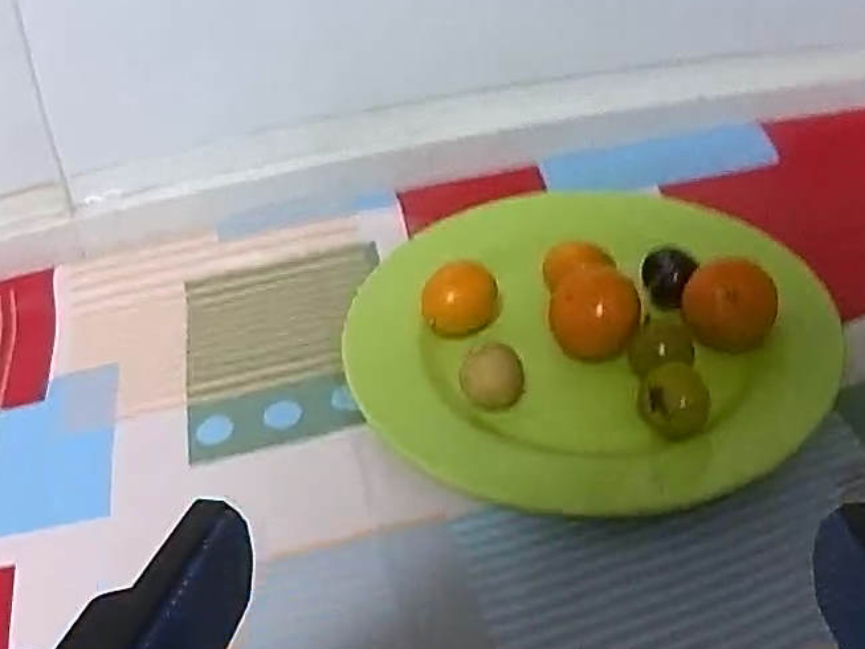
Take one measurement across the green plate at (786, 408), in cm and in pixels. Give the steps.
Real size ≈ 21.4 cm
Edge pixels: (341, 354), (845, 354)
Size in pixels = 845 − 341 = 504 px
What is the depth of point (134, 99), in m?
0.393
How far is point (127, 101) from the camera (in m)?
0.392
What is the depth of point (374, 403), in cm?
31.3
